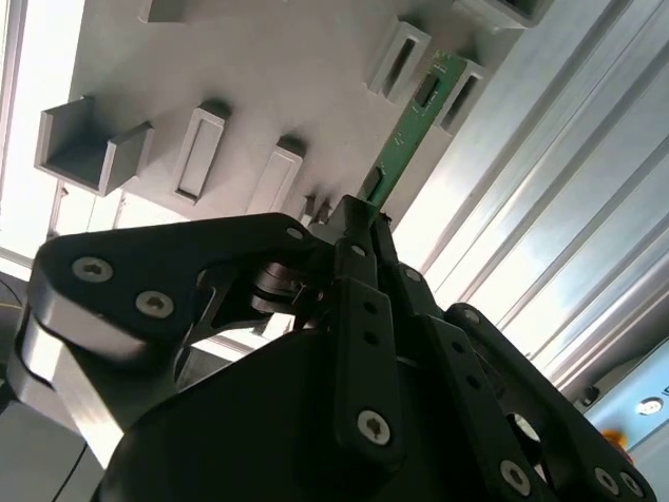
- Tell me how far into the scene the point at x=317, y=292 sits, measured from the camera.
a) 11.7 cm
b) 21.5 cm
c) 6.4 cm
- a) 11.7 cm
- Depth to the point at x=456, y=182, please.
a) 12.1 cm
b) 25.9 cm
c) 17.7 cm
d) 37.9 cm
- b) 25.9 cm
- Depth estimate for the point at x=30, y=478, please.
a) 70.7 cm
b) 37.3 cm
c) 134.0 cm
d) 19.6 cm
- c) 134.0 cm
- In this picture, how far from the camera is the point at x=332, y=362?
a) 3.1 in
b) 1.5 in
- a) 3.1 in
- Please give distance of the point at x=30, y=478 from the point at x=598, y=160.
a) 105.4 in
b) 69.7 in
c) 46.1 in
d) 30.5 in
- b) 69.7 in
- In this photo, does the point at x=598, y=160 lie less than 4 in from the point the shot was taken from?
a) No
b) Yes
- a) No
